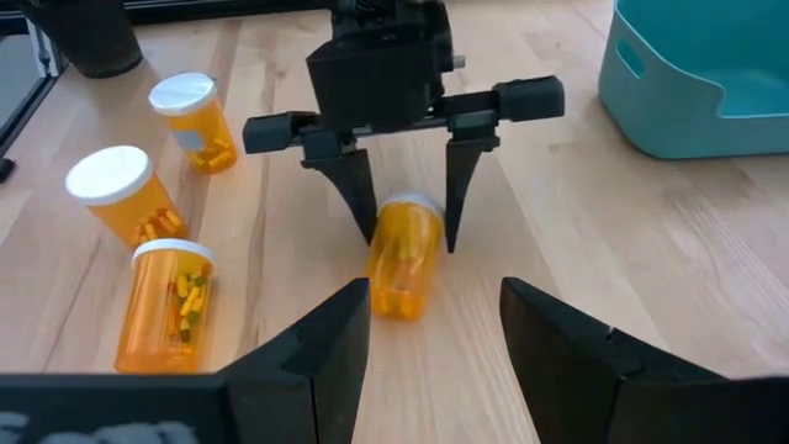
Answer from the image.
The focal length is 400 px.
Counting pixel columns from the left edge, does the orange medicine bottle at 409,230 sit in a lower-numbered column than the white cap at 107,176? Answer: no
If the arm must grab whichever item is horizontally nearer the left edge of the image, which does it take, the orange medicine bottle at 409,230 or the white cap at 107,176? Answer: the white cap
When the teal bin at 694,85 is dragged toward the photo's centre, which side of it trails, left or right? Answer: right
